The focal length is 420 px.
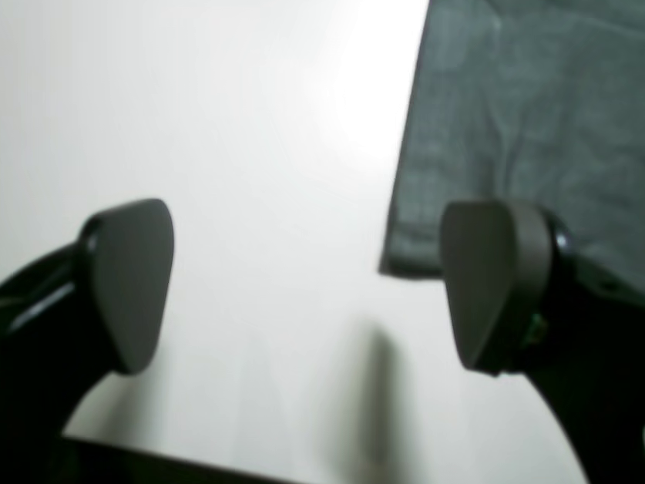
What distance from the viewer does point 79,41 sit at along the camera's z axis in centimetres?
17.4

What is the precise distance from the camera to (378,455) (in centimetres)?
15.0

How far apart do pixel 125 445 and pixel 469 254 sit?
142 mm

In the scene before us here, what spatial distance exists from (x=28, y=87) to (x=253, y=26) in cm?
9.7

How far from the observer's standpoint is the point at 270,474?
0.150 m

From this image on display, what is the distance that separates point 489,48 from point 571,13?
0.124ft

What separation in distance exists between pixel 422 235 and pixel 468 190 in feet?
0.080

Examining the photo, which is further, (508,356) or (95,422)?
(95,422)

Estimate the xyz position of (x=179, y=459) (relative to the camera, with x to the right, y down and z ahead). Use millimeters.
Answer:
(-53, 80, 152)

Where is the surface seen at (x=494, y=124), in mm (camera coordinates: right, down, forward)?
(65, -44, 159)

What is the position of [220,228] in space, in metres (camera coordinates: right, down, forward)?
(-0.039, -0.005, 0.162)

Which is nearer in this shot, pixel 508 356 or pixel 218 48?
pixel 508 356

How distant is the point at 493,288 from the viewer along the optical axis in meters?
0.077

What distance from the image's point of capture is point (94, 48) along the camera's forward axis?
17.3cm

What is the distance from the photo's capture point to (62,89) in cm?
17.1

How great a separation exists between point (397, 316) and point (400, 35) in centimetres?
11.1

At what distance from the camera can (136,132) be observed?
168mm

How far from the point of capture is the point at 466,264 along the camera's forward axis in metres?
0.090

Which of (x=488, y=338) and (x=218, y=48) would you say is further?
(x=218, y=48)

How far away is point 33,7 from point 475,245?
0.673 ft

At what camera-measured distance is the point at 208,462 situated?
0.496 feet
